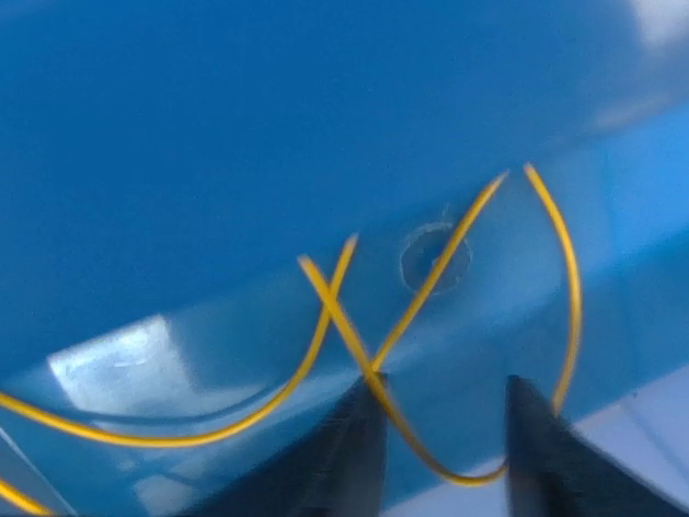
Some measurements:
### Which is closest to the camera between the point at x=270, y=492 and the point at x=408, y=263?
point at x=270, y=492

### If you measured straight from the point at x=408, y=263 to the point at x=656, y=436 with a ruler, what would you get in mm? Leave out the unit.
81

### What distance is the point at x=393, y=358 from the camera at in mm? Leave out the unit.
165

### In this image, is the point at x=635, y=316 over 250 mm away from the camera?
nope

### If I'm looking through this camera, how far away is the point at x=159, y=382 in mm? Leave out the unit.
157

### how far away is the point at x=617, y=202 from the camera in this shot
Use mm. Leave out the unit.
160

